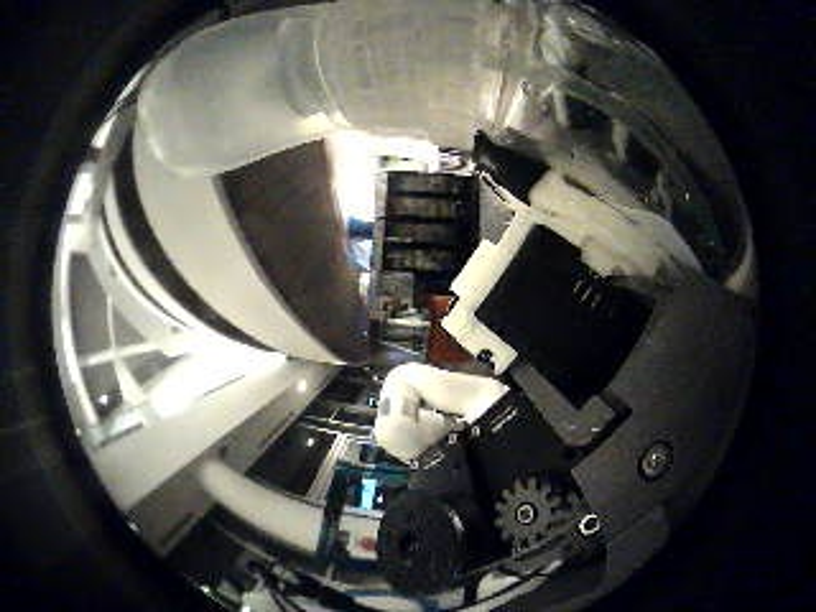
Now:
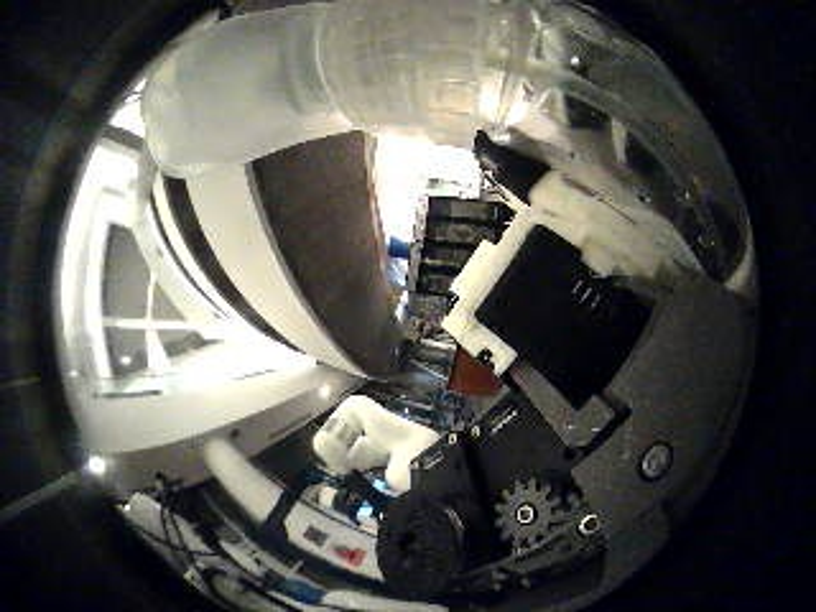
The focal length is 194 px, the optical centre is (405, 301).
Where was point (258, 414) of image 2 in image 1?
[242, 424]
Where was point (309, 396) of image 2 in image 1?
[288, 394]
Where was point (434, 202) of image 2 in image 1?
[393, 179]
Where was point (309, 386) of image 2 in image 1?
[286, 384]
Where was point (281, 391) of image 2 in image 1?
[259, 396]
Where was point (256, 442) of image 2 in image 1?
[246, 455]
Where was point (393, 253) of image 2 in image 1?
[354, 233]
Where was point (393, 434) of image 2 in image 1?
[464, 392]
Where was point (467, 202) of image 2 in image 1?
[426, 176]
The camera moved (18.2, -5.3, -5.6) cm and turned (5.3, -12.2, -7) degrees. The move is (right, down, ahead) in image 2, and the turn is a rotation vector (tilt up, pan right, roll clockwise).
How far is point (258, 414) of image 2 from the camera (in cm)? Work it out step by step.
In image 1: (242, 424)
Lens distortion: too large to triangulate
Depth ≈ 253.7 cm
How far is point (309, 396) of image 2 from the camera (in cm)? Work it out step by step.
In image 1: (288, 394)
Lens distortion: too large to triangulate
Depth ≈ 371.1 cm
